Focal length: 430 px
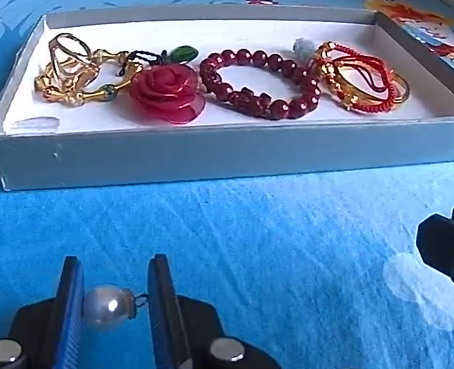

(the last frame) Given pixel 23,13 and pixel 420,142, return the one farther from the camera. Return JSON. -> {"value": "pixel 23,13"}
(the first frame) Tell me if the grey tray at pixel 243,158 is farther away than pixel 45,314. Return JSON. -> {"value": true}
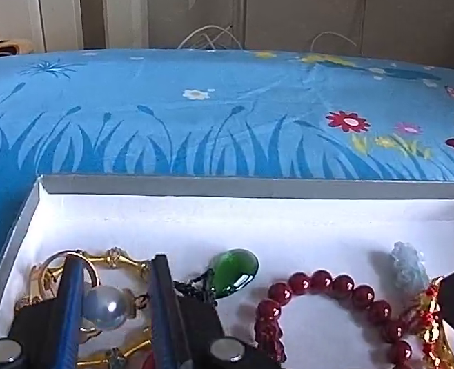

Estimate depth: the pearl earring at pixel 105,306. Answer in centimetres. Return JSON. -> {"value_cm": 12}
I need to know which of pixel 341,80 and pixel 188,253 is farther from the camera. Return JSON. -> {"value": "pixel 341,80"}
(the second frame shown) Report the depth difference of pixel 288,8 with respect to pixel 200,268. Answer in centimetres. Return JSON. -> {"value_cm": 52}
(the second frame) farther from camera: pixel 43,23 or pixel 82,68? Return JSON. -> {"value": "pixel 43,23"}
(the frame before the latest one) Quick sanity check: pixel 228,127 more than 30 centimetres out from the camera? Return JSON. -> {"value": false}
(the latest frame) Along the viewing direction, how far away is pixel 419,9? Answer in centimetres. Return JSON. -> {"value_cm": 70}
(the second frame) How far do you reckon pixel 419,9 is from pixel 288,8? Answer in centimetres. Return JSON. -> {"value_cm": 26}
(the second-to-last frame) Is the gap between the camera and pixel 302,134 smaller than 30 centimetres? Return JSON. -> {"value": true}
